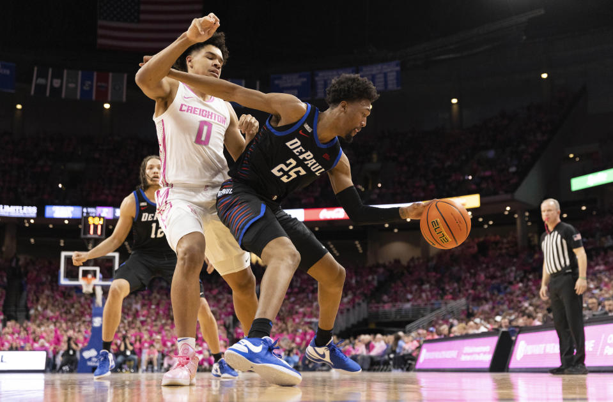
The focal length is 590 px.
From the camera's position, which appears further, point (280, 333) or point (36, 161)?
point (36, 161)

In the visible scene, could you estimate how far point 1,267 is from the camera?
2280 cm

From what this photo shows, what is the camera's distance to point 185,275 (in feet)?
11.0

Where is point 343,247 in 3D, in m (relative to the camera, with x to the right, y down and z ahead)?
(1.77, 2.21, 28.23)

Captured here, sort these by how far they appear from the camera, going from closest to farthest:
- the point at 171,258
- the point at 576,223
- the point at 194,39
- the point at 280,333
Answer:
1. the point at 194,39
2. the point at 171,258
3. the point at 280,333
4. the point at 576,223

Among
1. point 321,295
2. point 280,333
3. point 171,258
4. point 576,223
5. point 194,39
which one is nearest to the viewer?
point 194,39

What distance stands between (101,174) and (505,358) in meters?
20.0

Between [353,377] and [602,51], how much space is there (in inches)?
871

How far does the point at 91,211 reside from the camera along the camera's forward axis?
2141 centimetres

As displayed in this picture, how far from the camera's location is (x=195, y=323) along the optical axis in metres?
3.48

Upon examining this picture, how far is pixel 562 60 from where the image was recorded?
23.2 meters

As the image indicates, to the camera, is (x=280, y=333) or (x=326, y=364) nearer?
(x=326, y=364)

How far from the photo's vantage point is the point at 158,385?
3.20 m

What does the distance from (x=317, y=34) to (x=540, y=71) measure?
9.24m

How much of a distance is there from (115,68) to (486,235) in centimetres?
1707

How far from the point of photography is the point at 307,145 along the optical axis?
3338 millimetres

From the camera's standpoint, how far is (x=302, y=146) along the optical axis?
3.33 meters

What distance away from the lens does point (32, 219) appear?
22609 millimetres

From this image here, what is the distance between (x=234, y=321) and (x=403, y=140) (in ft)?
34.8

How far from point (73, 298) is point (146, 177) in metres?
17.4

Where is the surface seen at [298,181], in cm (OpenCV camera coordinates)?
(-5, -12, 353)

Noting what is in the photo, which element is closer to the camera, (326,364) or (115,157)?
(326,364)

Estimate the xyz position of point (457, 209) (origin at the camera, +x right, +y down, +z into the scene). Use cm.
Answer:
(94, 5, 368)
